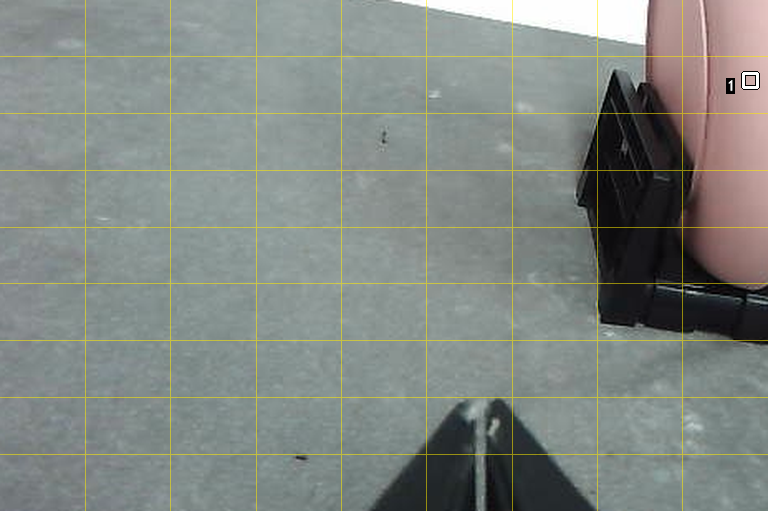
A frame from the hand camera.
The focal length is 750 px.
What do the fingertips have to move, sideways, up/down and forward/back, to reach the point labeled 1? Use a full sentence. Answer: Relative to the gripper's fingertips, the point labeled 1 is positioned 93 mm right, 33 mm up and 161 mm forward.
